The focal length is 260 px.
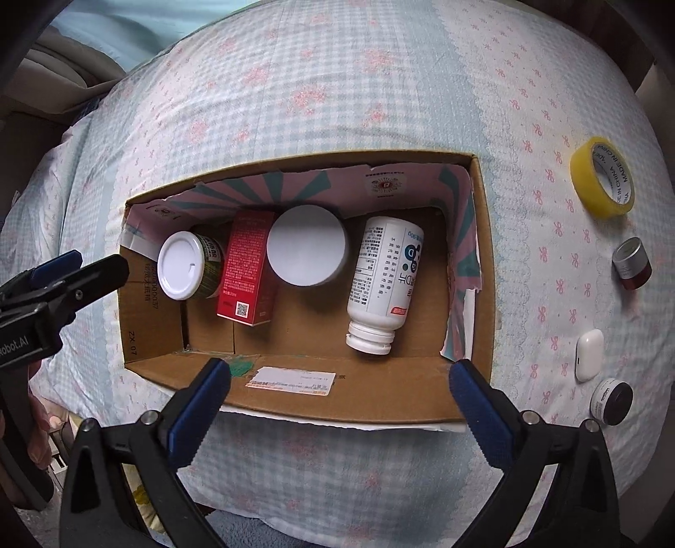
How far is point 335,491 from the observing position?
23.2 centimetres

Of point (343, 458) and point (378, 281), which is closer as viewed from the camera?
point (378, 281)

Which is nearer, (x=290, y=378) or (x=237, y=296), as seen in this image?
(x=290, y=378)

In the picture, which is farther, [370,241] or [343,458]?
[343,458]

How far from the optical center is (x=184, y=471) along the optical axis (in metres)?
0.278

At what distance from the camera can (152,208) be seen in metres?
0.201

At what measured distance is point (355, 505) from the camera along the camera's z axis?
22.6cm

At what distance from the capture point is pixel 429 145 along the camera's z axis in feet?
0.717

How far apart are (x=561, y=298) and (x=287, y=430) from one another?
32.4 cm

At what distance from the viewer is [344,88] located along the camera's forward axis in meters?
0.235

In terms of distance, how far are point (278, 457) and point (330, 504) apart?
3.56 inches

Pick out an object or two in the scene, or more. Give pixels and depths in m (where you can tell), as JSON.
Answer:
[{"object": "open cardboard box", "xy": [486, 269], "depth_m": 0.130}, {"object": "white earbud case", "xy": [588, 353]}, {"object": "small black-and-white jar", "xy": [611, 400]}, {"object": "small silver-and-red jar", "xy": [630, 263]}, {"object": "red carton", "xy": [244, 274], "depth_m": 0.219}, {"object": "white round tub", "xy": [306, 246], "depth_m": 0.207}]

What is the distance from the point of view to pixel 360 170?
0.155 meters

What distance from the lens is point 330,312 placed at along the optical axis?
0.789 feet

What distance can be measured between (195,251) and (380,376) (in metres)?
0.195

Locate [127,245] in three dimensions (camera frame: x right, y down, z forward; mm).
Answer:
(-211, -41, 192)

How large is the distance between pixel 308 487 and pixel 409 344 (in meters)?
0.212

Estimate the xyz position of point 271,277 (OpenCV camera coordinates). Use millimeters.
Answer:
(-62, -9, 236)
